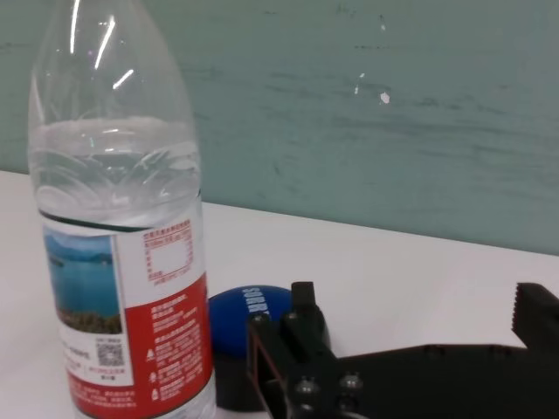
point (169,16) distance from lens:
0.517 m.
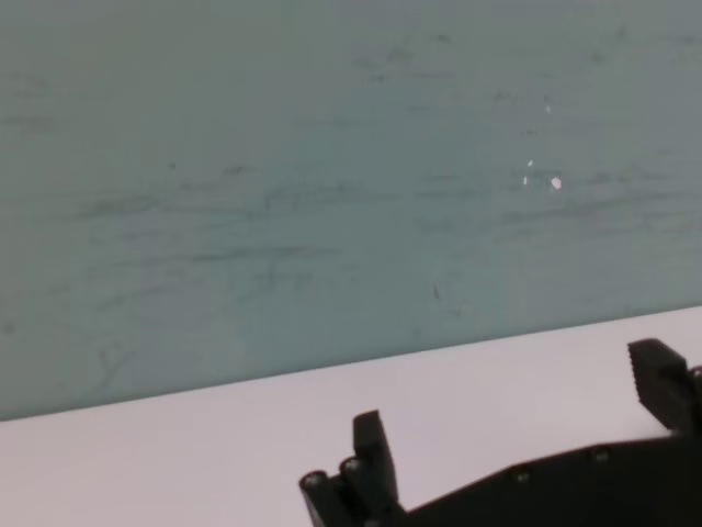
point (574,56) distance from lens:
0.509 m.
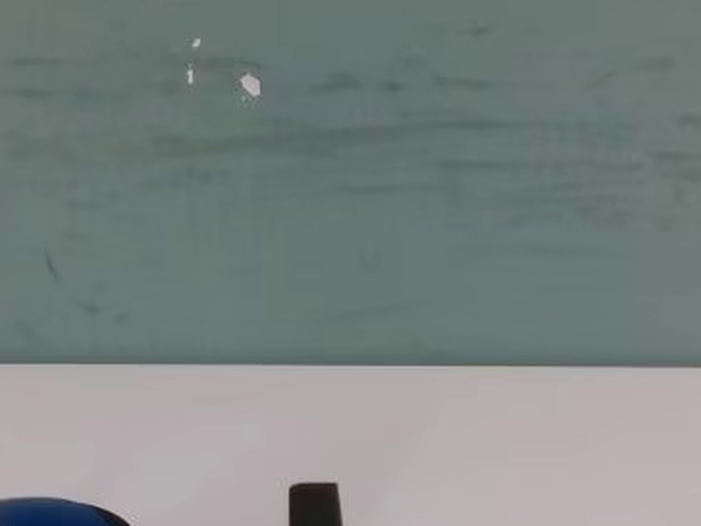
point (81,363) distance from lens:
0.543 m.
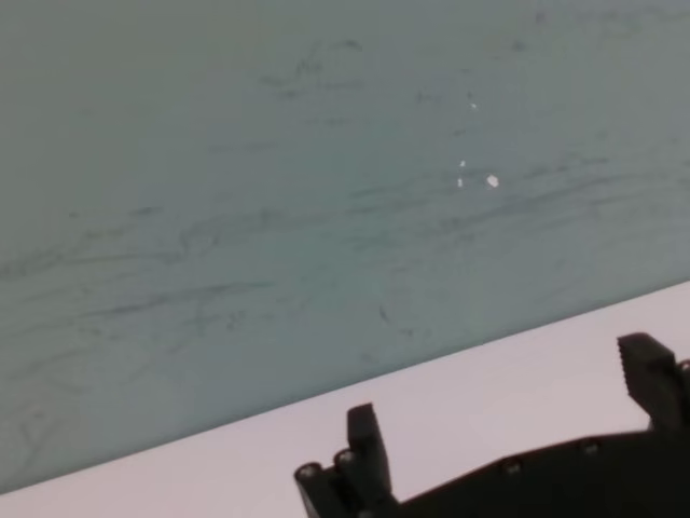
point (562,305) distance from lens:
0.528 m.
